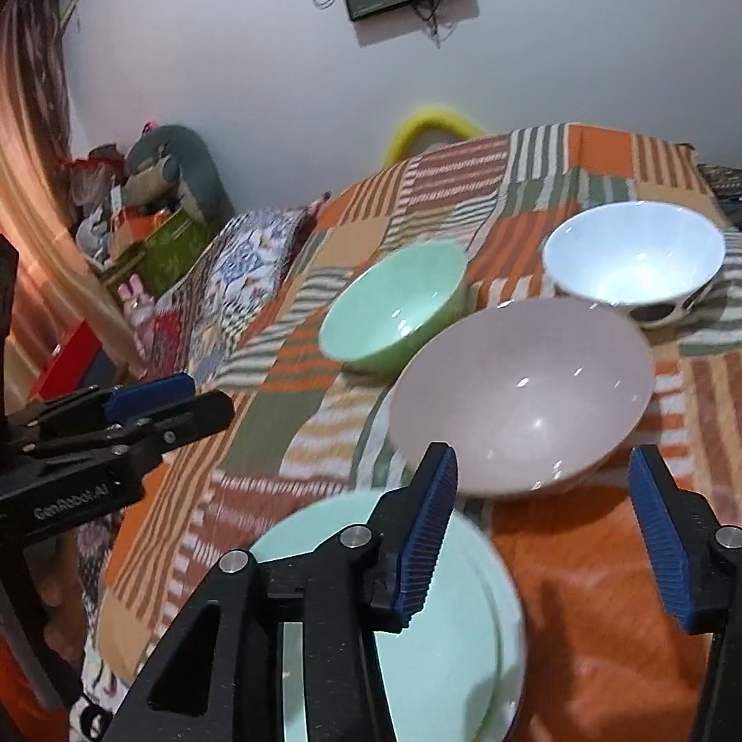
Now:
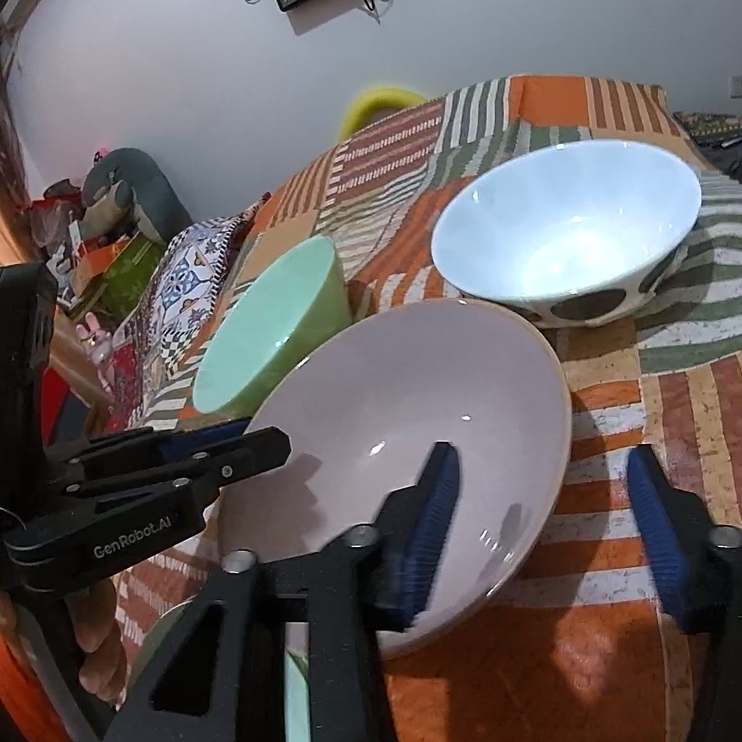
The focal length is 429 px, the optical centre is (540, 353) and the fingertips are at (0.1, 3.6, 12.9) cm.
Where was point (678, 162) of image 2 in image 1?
[709, 225]
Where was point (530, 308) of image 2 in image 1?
[616, 308]
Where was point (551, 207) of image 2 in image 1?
[619, 246]
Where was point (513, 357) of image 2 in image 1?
[612, 337]
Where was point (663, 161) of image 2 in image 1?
[699, 224]
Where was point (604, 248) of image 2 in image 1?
[657, 278]
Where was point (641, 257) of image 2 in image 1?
[681, 288]
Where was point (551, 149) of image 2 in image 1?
[623, 203]
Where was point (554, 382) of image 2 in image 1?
[641, 353]
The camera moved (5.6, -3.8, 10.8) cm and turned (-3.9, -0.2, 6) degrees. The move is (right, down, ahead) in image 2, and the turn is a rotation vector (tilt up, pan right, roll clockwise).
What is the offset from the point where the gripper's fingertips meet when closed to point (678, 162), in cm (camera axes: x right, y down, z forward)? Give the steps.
Same point in image 1: (709, 225)
Lens distortion: too large to triangulate
Depth ≈ 22.3 cm
Right of the camera ≈ 8.1 cm
Down from the camera ≈ -11.1 cm
Offset = (right, down, depth) - fingertips = (8.1, -11.1, 22.3) - (0.1, 3.6, 12.9) = (8.0, -14.7, 9.4) cm
If I closed now, would that point be between the fingertips? no
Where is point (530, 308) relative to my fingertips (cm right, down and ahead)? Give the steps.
Same point in image 1: (616, 308)
Lens distortion: small
Without the rotation = (616, 308) rotated by (3.9, 0.2, -6) degrees = (612, 270)
Disparity in x = 612 - 530 = 82 px
Pixels from centre = 612 - 540 = 72 px
Depth = (focal length * move right - pixels from centre * move ahead) / disparity = (429 * 5.6 - 72 * 10.8) / 82 = (2402.4 - 777.6) / 82 = 1624.8 / 82 = 19.8 cm
Right of the camera = (x - centre x) * depth / focal length = (530 - 540) * 19.8 / 429 = -0.5 cm
Down from the camera = (y - centre y) * depth / focal length = (308 - 353) * 19.8 / 429 = -2.1 cm
Offset = (right, down, depth) - fingertips = (-0.5, -2.1, 19.8) - (0.1, 3.6, 12.9) = (-0.6, -5.7, 6.9) cm
If I closed now, would that point be between the fingertips? no
